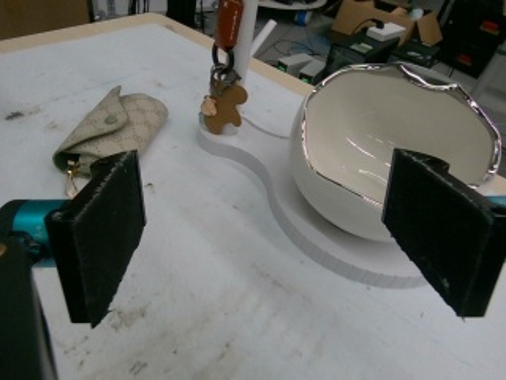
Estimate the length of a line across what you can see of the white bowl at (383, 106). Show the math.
Real size ~ 12.9 cm
Edges: (302, 193), (465, 93)
Size in the image = sqrt((465 - 302)**2 + (193 - 93)**2) = 191 px
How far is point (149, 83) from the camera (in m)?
0.416
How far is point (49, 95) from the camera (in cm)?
37.1
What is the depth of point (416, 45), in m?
1.642
